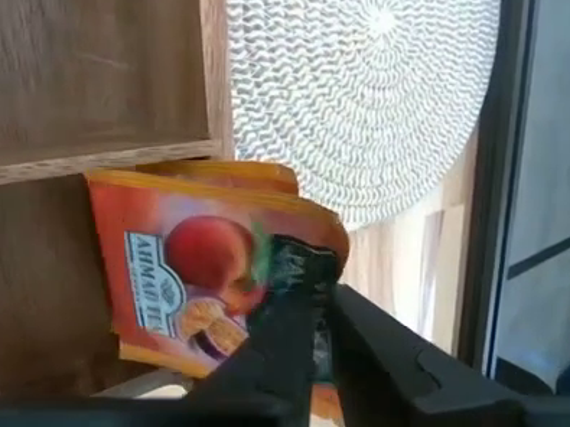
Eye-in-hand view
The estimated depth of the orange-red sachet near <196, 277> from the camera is 12.2 cm.
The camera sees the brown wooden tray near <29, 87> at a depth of 13.9 cm.
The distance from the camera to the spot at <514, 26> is 27.4 cm.
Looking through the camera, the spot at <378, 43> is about 22.1 cm away.
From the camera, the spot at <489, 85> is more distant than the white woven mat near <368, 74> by 6.8 cm.
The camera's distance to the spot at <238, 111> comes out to 18.4 cm.
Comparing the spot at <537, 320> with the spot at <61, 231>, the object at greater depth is the spot at <537, 320>.
